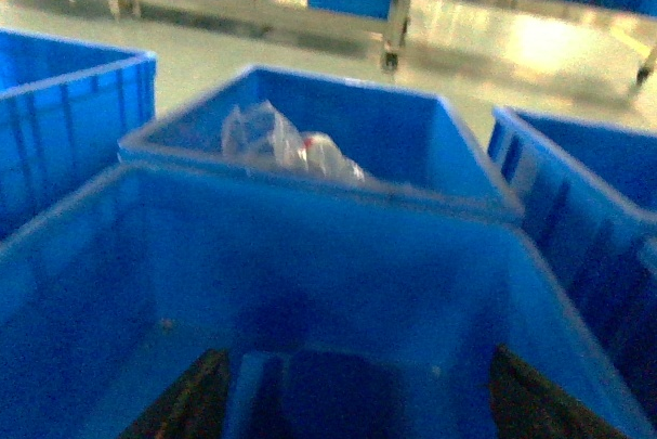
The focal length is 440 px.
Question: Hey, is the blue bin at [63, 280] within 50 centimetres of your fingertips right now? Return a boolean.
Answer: true

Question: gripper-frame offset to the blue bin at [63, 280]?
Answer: left 16.6 centimetres / down 7.2 centimetres / forward 15.5 centimetres

